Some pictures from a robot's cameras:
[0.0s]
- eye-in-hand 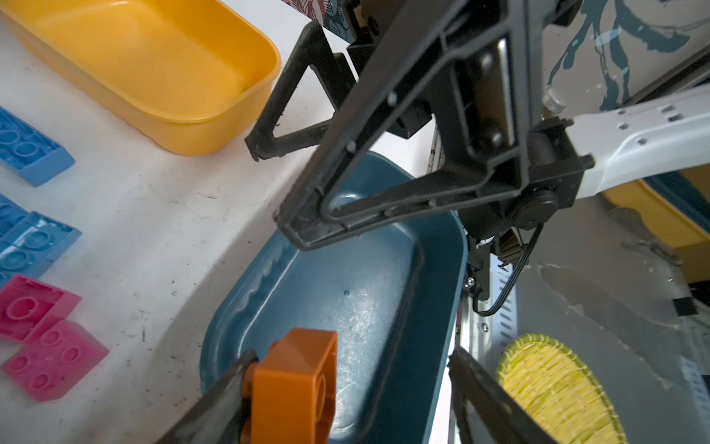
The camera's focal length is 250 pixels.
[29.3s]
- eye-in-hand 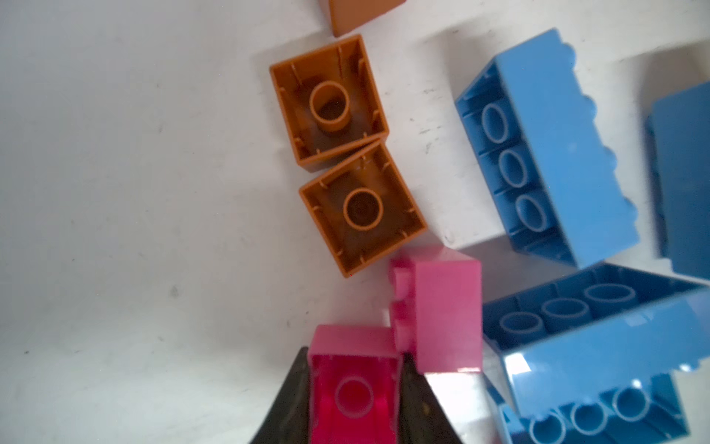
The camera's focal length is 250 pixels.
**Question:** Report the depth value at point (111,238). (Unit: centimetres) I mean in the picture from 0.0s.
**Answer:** 20.9 cm

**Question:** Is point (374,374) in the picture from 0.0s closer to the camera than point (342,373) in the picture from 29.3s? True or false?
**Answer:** false

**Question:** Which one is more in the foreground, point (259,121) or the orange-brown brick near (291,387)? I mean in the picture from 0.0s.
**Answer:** the orange-brown brick near (291,387)

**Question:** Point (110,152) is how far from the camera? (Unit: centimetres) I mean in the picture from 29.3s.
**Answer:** 10.7 cm

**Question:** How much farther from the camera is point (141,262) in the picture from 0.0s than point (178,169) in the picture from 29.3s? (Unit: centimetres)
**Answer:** 10.3 cm

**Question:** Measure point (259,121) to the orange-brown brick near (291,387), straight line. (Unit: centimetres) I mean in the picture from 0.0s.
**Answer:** 13.2 cm

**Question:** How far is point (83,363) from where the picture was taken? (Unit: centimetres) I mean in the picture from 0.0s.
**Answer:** 16.0 cm

